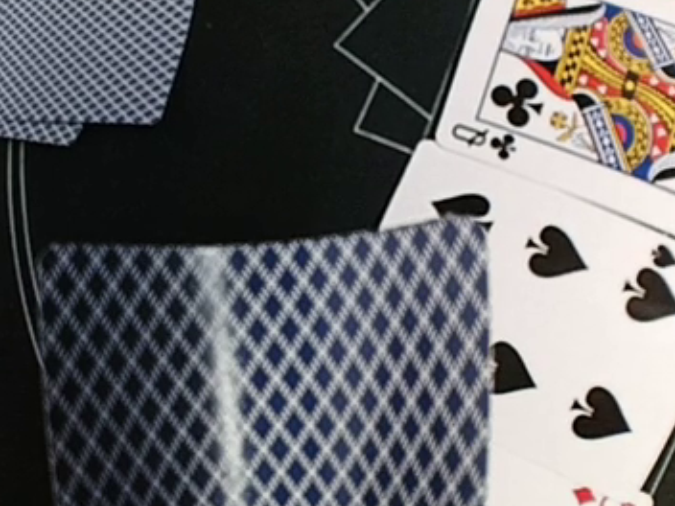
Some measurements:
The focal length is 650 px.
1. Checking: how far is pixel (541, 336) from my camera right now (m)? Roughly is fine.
0.15 metres
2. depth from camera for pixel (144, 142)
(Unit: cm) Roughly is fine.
18 centimetres
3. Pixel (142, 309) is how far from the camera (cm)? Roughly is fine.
6 centimetres
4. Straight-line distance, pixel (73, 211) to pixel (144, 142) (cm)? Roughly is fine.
3 centimetres
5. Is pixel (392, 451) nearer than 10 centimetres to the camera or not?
yes
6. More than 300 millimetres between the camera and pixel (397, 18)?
no
